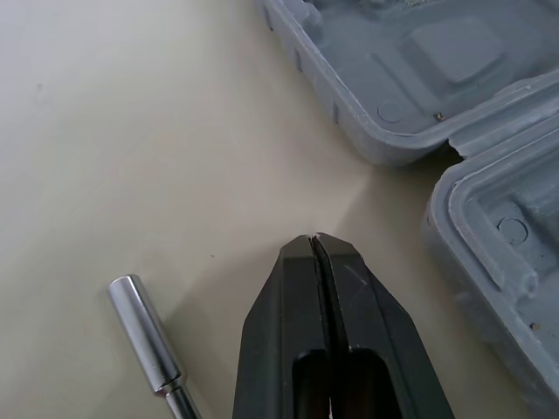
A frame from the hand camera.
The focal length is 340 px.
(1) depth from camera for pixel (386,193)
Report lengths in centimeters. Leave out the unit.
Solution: 10.7
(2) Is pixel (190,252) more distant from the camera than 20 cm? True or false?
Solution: False
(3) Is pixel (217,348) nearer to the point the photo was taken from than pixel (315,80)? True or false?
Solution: True
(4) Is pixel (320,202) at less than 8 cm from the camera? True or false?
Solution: False
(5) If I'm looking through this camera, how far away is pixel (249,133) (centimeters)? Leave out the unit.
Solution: 11.7
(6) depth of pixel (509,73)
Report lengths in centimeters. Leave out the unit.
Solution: 11.6
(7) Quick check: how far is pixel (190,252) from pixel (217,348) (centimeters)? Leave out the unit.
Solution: 2.8
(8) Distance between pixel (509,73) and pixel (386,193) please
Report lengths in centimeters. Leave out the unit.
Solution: 6.1
